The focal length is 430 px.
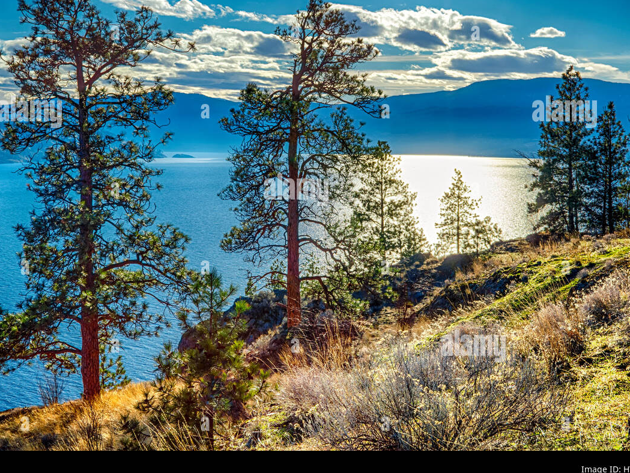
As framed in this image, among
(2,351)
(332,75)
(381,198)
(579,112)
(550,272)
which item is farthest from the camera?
(381,198)

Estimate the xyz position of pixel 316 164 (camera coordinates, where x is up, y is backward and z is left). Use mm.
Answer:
(2624, -15643, -30)

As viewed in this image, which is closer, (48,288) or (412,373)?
(412,373)

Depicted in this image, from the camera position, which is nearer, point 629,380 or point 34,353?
point 629,380

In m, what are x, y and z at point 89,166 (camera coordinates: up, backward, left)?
(1.99, -11.92, 6.45)

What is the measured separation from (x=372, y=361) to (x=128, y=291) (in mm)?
9394

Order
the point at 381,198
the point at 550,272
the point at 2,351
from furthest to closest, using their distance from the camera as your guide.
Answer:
the point at 381,198 → the point at 2,351 → the point at 550,272

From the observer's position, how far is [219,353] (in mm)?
5631

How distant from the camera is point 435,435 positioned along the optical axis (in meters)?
3.58

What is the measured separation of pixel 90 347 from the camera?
1332cm

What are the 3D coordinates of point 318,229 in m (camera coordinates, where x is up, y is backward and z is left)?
(1.00, -56.99, -0.34)

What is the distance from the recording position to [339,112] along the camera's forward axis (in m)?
14.0

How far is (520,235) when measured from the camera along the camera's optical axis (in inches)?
2732

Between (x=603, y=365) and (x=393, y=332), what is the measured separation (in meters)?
4.68

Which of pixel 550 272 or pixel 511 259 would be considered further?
pixel 511 259

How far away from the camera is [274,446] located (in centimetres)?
450

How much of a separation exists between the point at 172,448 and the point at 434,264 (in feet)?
85.8

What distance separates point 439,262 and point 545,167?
1415 centimetres

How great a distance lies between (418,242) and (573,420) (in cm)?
4159

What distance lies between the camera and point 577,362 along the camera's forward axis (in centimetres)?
487

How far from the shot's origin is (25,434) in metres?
10.4

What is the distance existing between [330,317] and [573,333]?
7.25 m

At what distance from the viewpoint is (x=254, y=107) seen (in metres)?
13.2
